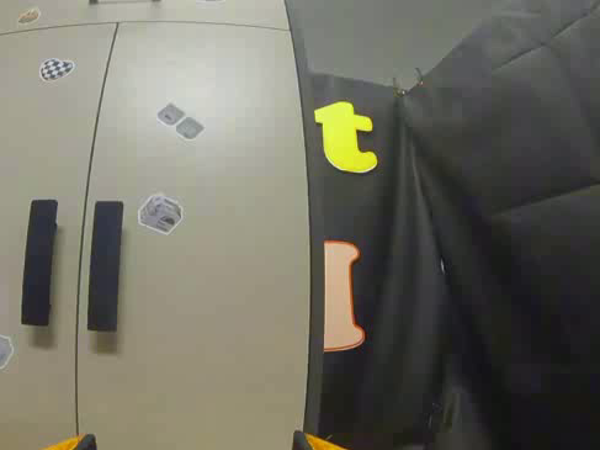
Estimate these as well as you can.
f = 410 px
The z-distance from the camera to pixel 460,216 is 34 in.
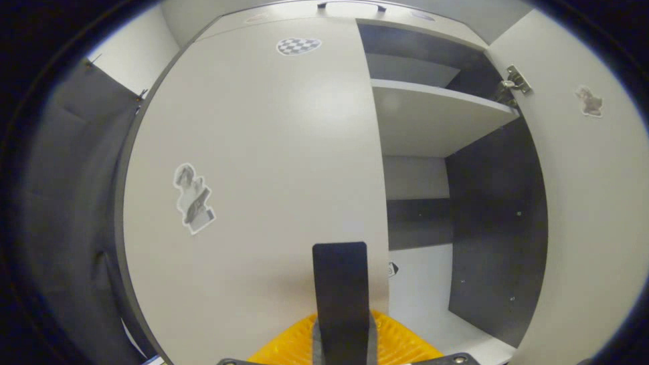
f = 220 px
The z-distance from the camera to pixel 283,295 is 6 in.
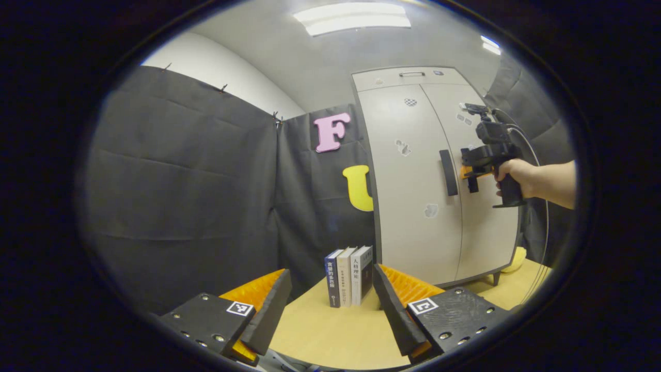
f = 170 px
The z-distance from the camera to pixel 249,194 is 40 in.
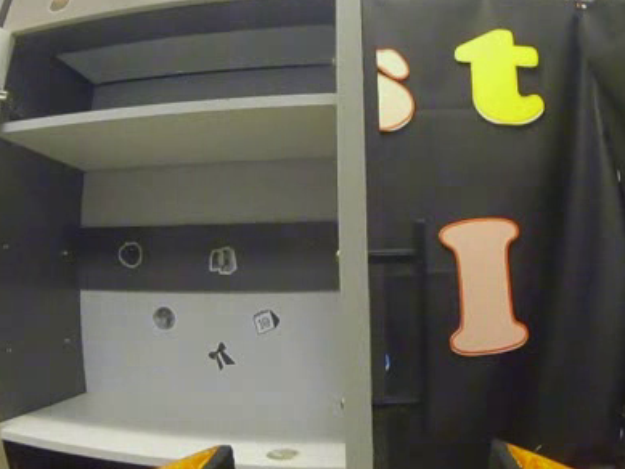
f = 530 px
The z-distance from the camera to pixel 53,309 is 29 in.
